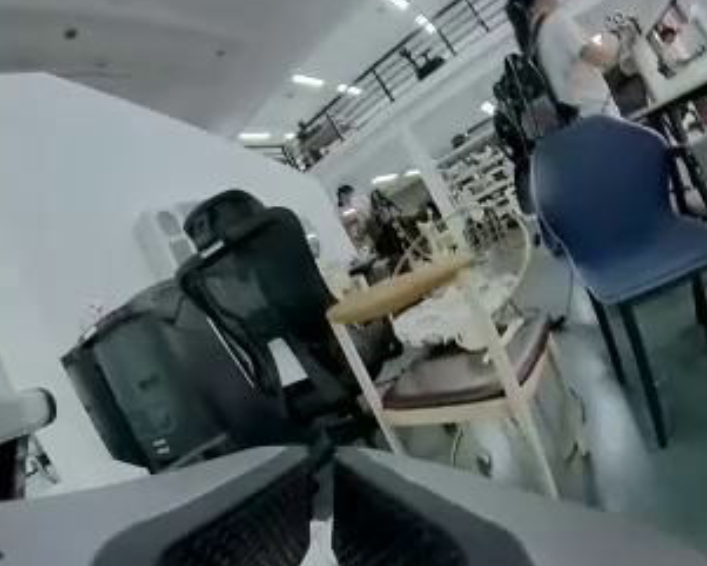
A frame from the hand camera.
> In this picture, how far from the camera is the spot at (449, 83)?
503.0 cm, roughly.
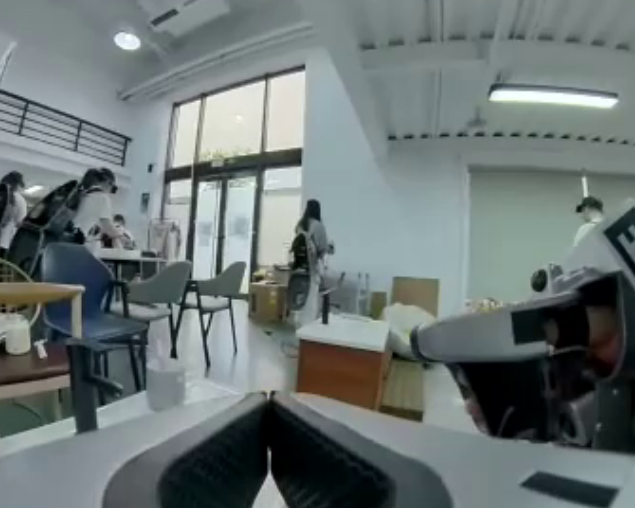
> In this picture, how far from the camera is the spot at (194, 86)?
524.3 cm, roughly.
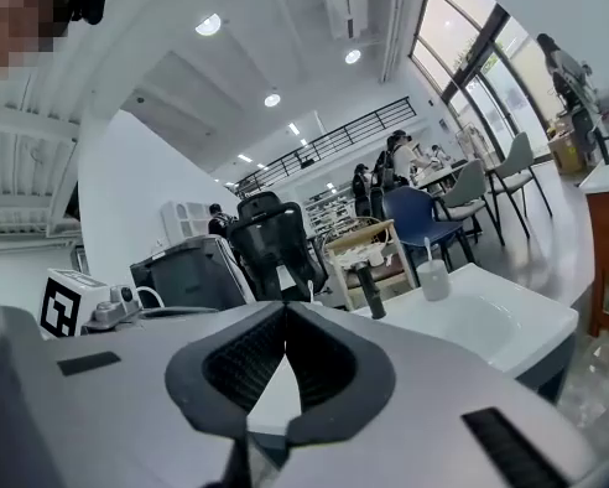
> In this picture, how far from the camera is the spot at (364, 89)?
499.0 cm, roughly.
